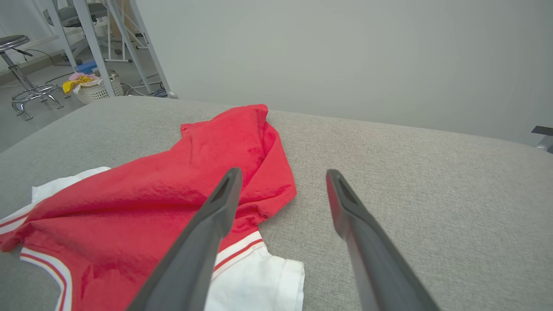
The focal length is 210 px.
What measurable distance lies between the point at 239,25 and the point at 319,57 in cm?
23.6

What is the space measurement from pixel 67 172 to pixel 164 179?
0.225m

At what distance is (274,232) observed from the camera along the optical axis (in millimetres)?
232

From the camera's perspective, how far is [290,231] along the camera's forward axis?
0.232 meters

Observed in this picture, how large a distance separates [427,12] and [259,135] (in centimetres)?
44.2

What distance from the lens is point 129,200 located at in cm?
23.9

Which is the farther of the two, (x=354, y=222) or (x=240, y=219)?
(x=240, y=219)

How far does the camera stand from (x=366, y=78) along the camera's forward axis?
0.548 meters

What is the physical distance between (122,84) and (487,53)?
2.064 m

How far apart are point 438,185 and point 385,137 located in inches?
4.62

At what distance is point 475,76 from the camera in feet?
1.516

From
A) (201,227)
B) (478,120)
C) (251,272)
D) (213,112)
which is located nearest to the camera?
(201,227)

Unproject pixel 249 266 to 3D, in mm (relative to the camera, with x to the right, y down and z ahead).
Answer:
(-24, 102, 193)

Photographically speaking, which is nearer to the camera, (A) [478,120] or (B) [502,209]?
(B) [502,209]

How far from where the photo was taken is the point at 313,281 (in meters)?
0.196

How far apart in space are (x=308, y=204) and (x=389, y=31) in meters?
0.451

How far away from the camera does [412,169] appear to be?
0.294 metres

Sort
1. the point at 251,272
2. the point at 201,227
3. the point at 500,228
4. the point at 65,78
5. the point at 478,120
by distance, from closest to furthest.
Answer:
the point at 201,227
the point at 251,272
the point at 500,228
the point at 478,120
the point at 65,78

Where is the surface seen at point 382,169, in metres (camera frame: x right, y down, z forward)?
(0.149, 0.022, 0.296)

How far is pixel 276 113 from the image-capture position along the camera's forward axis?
446 millimetres

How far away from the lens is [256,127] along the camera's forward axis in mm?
322

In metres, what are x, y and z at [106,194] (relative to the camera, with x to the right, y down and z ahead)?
(-0.196, 0.046, 0.240)

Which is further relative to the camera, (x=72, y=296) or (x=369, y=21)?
(x=369, y=21)
